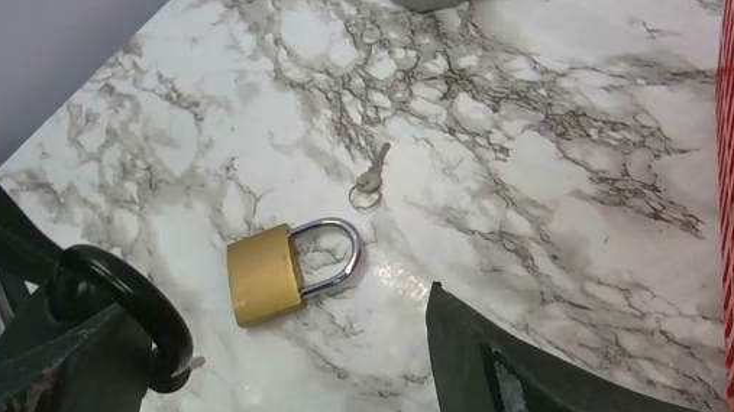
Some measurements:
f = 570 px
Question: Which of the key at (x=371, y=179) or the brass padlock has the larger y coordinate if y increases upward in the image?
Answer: the key

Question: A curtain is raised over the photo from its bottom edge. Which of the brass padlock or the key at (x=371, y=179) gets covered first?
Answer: the brass padlock

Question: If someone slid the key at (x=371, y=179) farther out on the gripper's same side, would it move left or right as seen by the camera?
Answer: right

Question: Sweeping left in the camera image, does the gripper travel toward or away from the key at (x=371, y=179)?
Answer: away from

